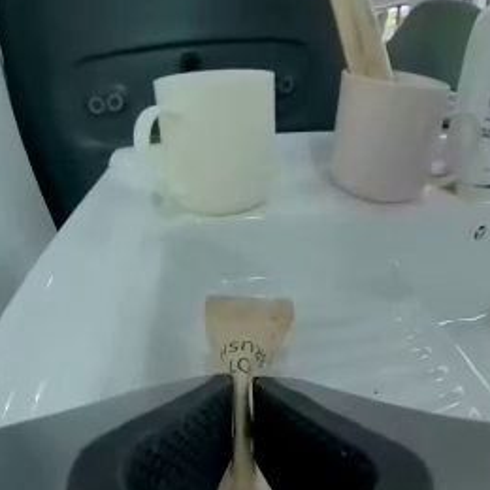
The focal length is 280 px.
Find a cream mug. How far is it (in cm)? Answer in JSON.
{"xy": [219, 142], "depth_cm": 17.7}
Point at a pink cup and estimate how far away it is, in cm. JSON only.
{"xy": [391, 138], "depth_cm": 18.4}
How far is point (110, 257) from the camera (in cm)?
15.6
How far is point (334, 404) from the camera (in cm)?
7.8
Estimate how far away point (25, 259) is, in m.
0.28
